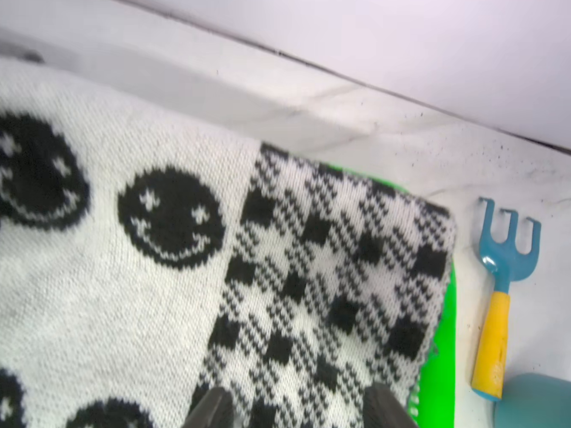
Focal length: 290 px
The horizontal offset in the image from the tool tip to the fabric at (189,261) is 7.1 centimetres left.
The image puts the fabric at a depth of 18.6 centimetres.
